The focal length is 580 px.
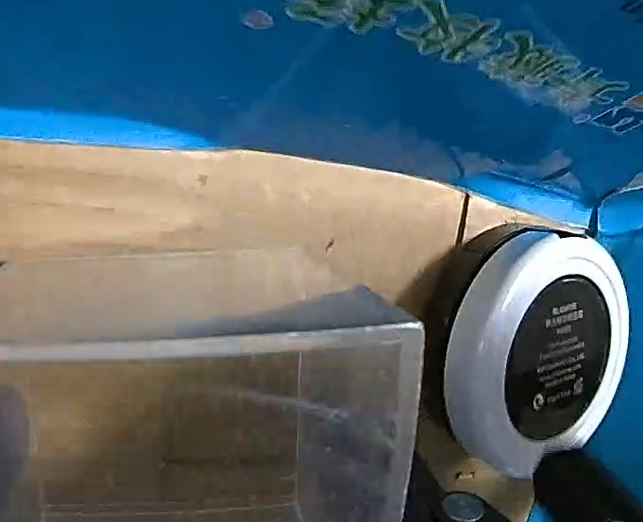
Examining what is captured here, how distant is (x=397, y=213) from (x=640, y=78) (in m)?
0.079

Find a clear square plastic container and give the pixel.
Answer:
(160, 475)

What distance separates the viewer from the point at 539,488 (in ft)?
0.419

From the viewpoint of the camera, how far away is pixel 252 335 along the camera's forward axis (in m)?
0.073

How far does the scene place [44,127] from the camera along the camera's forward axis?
0.118 metres

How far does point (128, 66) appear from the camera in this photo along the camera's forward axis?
0.350ft

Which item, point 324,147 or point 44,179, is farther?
point 324,147

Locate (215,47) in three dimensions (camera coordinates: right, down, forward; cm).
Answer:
(-1.9, -4.1, 10.4)

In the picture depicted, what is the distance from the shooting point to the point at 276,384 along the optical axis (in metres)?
0.150

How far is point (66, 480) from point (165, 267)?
69 millimetres

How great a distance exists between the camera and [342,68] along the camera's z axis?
114 millimetres

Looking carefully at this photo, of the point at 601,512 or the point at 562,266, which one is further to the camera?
the point at 562,266

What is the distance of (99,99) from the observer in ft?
0.384

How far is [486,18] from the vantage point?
0.098 m

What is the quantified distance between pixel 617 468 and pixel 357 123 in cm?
17.8

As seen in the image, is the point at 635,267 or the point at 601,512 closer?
the point at 601,512

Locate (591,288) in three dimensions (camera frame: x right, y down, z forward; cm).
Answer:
(8.7, 0.9, 17.0)
